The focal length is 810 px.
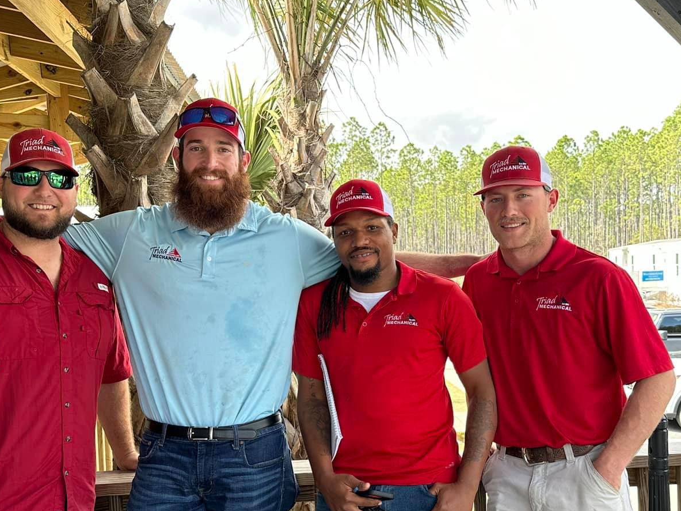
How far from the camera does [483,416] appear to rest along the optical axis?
7.51 ft

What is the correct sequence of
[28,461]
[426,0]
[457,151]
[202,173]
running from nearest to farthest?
1. [28,461]
2. [202,173]
3. [426,0]
4. [457,151]

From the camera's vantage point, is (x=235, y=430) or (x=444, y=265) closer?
(x=235, y=430)

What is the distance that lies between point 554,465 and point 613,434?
0.61 ft

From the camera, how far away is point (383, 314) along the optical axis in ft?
7.55

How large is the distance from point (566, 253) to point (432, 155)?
15008mm

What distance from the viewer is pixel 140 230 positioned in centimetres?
241

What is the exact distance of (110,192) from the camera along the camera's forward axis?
3499mm

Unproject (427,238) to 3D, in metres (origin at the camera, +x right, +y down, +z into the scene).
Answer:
(1.20, -0.23, 11.09)

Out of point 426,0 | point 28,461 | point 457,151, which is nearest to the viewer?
point 28,461

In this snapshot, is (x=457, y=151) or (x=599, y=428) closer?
(x=599, y=428)

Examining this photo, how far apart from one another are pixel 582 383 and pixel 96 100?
7.80ft

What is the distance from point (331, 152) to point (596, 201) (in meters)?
5.61

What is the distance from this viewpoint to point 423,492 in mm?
2242

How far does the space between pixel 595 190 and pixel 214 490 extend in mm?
10516

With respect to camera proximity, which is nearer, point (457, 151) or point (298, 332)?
point (298, 332)

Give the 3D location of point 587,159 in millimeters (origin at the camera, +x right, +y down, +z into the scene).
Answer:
(4167, -1605, 13812)

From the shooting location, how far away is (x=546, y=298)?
2306 millimetres

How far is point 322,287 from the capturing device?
2435 mm

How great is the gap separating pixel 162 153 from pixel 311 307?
1373 mm

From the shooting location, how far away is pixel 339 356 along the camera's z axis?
2307 millimetres

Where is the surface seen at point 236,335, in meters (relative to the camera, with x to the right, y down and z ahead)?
(-0.29, 0.23, 2.28)

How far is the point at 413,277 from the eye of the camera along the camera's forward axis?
2354mm
